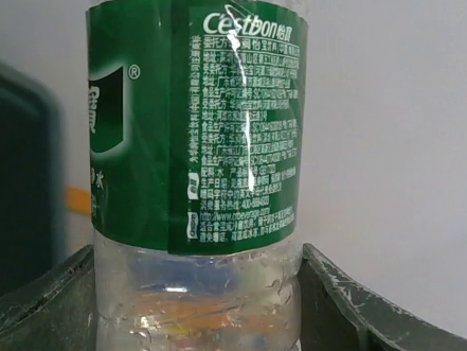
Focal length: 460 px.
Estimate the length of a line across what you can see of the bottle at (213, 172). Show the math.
Actual span ≈ 5.2 cm
Edge pixels: (90, 172), (298, 172)
Span in the image = 298 - 90 = 208 px
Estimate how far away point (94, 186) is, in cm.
11.6
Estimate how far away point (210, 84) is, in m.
0.099
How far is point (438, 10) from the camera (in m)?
0.389
